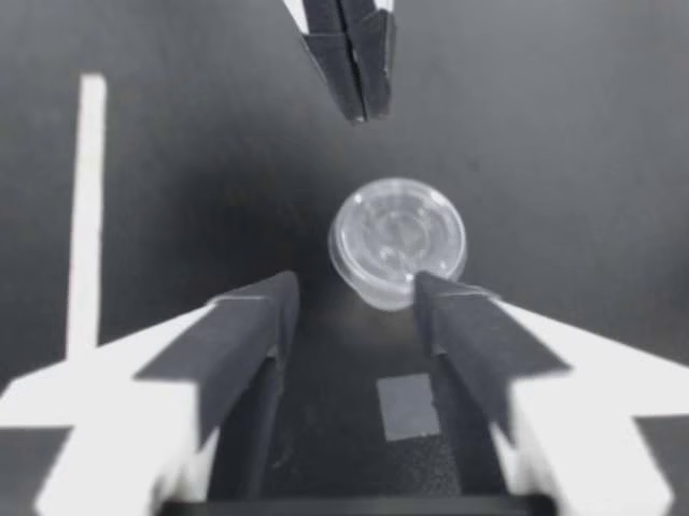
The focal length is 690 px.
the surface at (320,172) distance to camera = 0.276 metres.
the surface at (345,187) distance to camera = 0.274 metres.
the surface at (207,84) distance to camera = 0.292 metres.
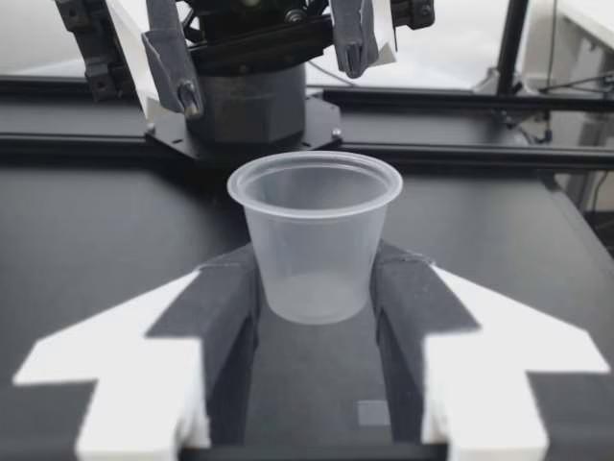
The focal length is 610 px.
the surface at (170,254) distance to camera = 0.478 metres.
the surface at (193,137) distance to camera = 0.607 metres.
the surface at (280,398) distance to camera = 0.361 metres.
